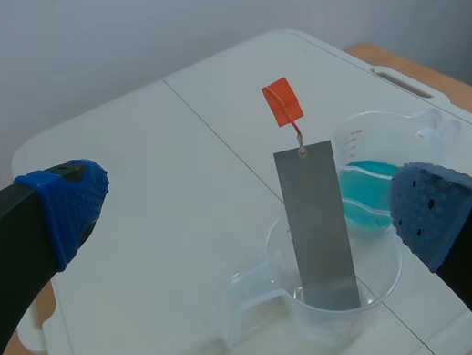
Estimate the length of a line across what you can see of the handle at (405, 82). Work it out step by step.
Actual size ≈ 12.9 cm
Edge pixels: (371, 66), (449, 103)
Size in pixels = √((449 - 371)² + (103 - 66)²) = 86 px
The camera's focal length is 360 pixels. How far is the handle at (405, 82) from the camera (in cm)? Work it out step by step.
Depth = focal length · actual size / size in pixels = 360 · 12.9 / 86 = 54.0 cm
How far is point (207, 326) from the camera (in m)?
0.33
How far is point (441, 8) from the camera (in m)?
1.18
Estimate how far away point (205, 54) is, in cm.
80.1
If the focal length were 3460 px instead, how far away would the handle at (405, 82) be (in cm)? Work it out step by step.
Depth = focal length · actual size / size in pixels = 3460 · 12.9 / 86 = 519.0 cm
